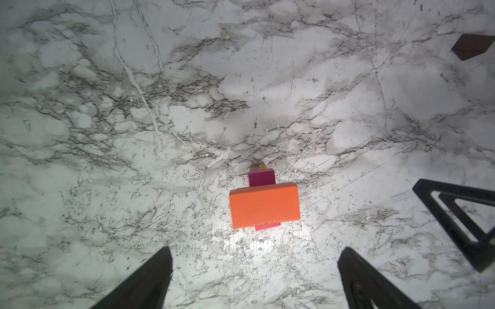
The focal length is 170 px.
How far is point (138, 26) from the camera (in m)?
0.259
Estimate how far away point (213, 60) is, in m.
0.267
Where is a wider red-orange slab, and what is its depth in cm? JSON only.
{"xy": [263, 204], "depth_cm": 15.0}
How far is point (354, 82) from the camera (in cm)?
27.8
